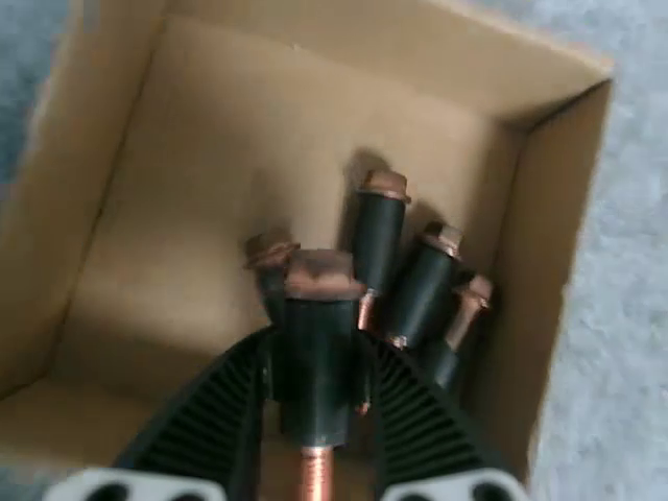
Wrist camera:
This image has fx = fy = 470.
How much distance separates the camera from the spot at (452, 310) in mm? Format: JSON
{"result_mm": 187}
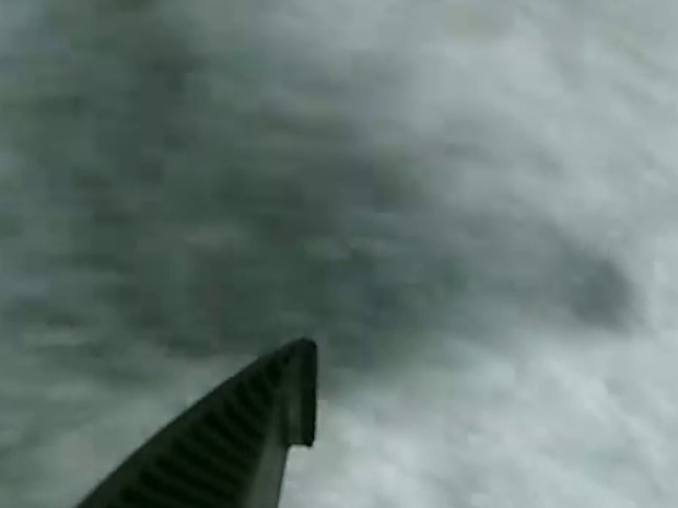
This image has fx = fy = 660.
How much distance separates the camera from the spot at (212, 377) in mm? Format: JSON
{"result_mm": 125}
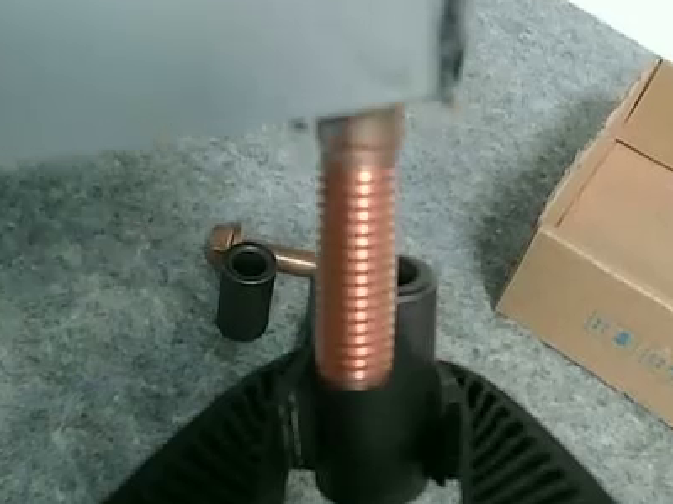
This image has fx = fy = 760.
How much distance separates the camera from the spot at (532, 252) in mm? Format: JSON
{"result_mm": 263}
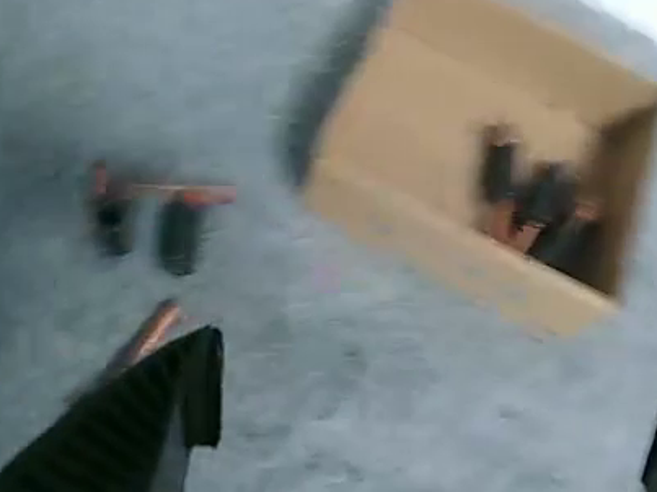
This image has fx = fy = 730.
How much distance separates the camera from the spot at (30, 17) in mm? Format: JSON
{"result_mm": 395}
